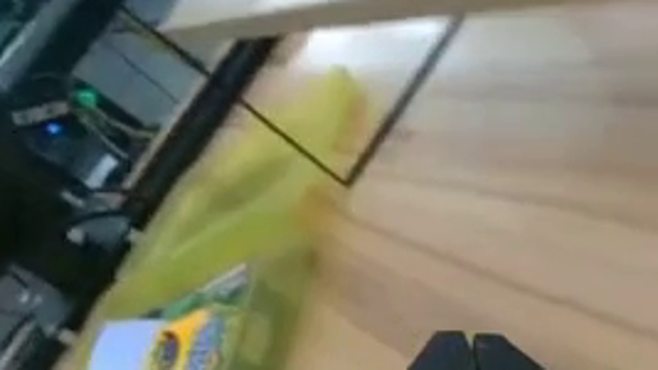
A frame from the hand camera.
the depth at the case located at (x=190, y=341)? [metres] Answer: 0.473 metres
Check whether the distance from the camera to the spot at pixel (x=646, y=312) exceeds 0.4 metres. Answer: No
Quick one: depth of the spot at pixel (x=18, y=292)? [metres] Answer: 0.779 metres
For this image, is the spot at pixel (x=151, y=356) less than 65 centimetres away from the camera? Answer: Yes
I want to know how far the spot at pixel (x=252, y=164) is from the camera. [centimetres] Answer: 65.7 centimetres
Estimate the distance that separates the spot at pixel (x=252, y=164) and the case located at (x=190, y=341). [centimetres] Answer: 21.5 centimetres
